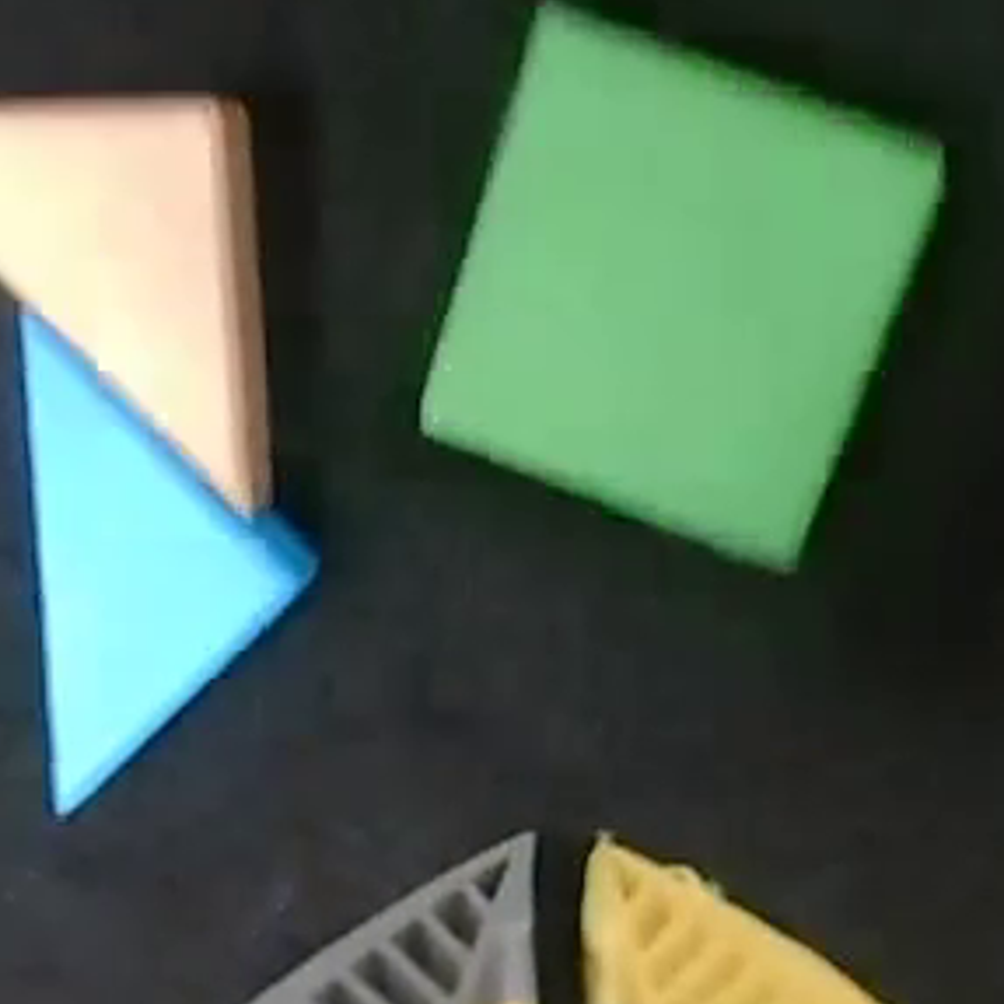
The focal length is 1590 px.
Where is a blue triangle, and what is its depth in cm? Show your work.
Location: (155, 585)
Opposite edges: (40, 563), (302, 545)
Apparent size = √((302 - 40)² + (563 - 545)²) = 263 px
True size ≈ 2.1 cm
Depth = focal length · true size / apparent size = 1590 · 2.1 / 263 = 12.7 cm
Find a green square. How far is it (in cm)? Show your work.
Location: (694, 236)
Opposite edges: (593, 497), (750, 73)
Apparent size = √((750 - 593)² + (497 - 73)²) = 452 px
True size ≈ 3.3 cm
Depth = focal length · true size / apparent size = 1590 · 3.3 / 452 = 11.6 cm
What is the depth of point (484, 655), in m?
0.135
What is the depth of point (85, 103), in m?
0.120
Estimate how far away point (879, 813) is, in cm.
13.9
